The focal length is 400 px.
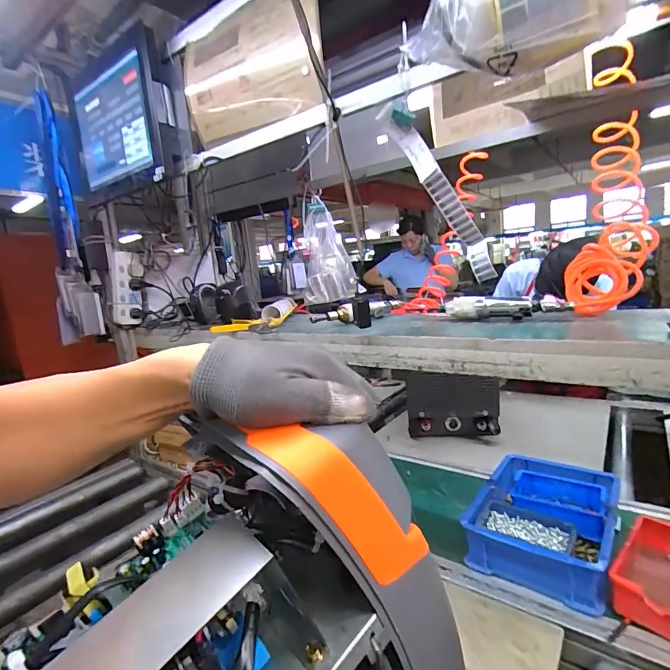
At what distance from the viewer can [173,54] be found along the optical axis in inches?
31.63

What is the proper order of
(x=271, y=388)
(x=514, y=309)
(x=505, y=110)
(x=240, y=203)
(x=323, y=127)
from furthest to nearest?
(x=240, y=203) → (x=505, y=110) → (x=514, y=309) → (x=323, y=127) → (x=271, y=388)

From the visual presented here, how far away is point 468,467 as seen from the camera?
1.052m

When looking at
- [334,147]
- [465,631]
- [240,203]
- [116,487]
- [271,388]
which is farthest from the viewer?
[240,203]

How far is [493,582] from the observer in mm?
651

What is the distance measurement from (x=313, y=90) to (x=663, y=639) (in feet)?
3.198

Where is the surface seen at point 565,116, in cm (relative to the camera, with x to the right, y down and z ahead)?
(45.9, -43.5, 79.7)

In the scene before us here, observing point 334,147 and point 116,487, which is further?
point 116,487

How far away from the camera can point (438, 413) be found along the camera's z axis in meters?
1.202

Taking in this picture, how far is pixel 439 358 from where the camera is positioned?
64.9cm

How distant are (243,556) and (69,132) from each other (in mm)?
1286

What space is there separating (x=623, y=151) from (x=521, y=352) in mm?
733

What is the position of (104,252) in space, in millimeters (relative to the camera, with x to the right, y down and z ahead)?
(-636, -227, 1109)

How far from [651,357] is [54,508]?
1.311m

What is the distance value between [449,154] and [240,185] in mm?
683

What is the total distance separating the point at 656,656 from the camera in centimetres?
51.6

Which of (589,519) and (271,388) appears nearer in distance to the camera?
(271,388)

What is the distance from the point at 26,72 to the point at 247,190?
600mm

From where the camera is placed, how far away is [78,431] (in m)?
0.256

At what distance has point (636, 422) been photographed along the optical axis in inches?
50.55

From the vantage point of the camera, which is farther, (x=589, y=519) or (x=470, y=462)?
(x=470, y=462)

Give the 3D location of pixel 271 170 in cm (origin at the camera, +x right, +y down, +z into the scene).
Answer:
(-18.9, -49.3, 120.4)

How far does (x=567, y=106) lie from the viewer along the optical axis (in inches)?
30.14
